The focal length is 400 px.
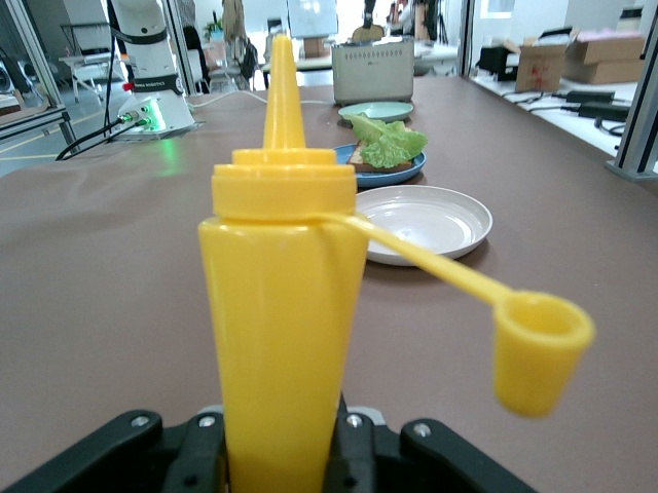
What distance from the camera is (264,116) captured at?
121.2 centimetres

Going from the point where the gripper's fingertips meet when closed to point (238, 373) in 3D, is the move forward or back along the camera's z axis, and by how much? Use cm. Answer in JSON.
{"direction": "back", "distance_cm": 6.4}

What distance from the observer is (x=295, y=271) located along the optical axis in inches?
3.51

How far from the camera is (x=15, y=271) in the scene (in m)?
0.50

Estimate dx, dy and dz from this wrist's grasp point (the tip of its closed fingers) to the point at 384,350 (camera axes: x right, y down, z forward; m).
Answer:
(0.055, 0.028, 0.175)

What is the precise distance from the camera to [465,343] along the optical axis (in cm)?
33.8

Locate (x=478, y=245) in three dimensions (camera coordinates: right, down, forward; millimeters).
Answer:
(176, -3, 476)

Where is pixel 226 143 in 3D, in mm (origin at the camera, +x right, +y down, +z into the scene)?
(-257, -258, 974)

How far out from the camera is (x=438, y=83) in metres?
1.52

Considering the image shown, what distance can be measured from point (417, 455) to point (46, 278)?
526 millimetres

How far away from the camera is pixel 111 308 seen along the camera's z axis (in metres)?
0.42

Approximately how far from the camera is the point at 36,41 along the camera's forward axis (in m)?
1.68

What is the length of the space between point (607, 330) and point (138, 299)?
45.5 centimetres

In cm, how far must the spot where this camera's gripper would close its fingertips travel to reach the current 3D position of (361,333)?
19.9

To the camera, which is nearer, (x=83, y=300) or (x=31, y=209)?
(x=83, y=300)

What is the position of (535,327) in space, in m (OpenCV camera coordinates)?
(0.040, 0.016, 0.078)

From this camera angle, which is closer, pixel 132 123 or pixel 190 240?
pixel 190 240

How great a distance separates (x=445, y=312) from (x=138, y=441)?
12.37 inches

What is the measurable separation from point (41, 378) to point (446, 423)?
1.096 ft

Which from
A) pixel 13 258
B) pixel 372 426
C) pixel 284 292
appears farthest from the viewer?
pixel 13 258

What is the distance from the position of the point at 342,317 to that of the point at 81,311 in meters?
0.42

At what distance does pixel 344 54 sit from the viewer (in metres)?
1.17

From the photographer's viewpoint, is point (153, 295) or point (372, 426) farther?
point (153, 295)

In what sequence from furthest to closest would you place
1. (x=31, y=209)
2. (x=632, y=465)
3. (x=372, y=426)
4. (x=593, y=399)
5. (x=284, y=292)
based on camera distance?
1. (x=31, y=209)
2. (x=593, y=399)
3. (x=632, y=465)
4. (x=372, y=426)
5. (x=284, y=292)

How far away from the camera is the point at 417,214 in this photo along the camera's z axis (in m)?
0.54

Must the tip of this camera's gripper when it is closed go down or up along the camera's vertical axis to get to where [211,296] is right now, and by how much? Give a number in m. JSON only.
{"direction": "up", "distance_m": 0.048}

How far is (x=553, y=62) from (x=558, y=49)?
3.7 cm
